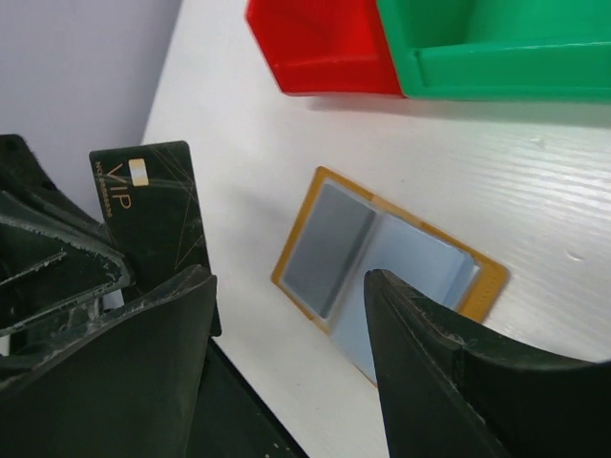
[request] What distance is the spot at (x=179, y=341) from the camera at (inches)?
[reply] About 4.2 inches
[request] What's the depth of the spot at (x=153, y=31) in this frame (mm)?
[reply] About 614 millimetres
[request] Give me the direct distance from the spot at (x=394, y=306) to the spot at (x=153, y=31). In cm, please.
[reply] About 65.0 centimetres
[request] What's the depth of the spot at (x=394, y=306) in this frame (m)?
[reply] About 0.109 metres
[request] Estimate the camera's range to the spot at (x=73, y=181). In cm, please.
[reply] About 62.3 centimetres
